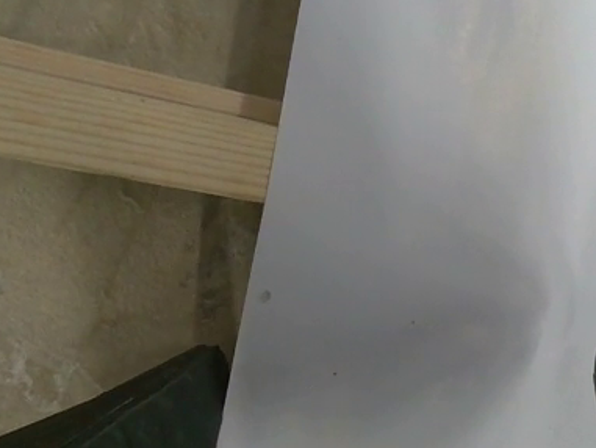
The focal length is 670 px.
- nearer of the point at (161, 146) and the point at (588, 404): point at (161, 146)
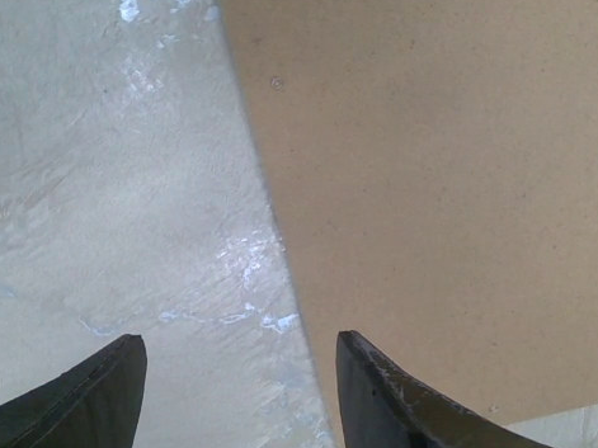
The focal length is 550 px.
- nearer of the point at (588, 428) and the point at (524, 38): point at (524, 38)
